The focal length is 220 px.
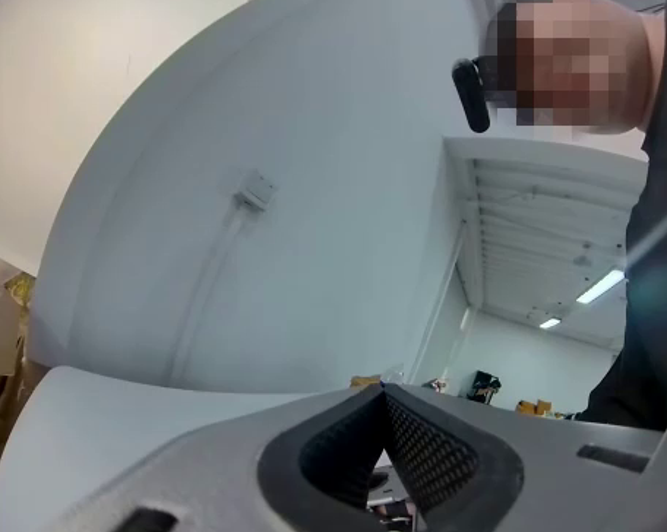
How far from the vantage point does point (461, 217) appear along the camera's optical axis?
208.3 centimetres

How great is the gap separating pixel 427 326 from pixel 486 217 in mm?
1430

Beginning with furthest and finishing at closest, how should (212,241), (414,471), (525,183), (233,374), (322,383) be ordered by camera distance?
(525,183), (322,383), (233,374), (212,241), (414,471)

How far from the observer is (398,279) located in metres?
1.266

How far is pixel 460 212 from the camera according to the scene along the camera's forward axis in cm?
200.0

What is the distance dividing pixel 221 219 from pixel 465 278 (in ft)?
12.940

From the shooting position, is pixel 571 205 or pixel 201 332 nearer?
pixel 201 332

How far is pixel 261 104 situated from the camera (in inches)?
20.09

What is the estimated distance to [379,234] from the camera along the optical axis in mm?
1018

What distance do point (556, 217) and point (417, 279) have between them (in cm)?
159.1

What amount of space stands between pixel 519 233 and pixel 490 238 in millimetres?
431

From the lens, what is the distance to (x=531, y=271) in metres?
2.293

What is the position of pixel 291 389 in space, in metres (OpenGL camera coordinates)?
(-0.175, -0.471, -0.791)

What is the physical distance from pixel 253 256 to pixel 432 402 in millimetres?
594

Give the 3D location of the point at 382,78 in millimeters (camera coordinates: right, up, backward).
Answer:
(171, 818, -782)

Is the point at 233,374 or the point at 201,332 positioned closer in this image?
the point at 201,332

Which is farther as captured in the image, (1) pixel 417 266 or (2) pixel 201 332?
(1) pixel 417 266

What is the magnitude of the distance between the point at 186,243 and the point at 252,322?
28.4 cm

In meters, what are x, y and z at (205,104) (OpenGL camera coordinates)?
(-0.299, 0.355, -0.418)

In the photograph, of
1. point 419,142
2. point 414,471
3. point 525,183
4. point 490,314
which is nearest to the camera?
point 414,471

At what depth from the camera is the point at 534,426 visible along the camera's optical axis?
0.046m

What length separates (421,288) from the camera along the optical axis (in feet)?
5.242

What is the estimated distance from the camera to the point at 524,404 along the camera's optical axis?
3.117m
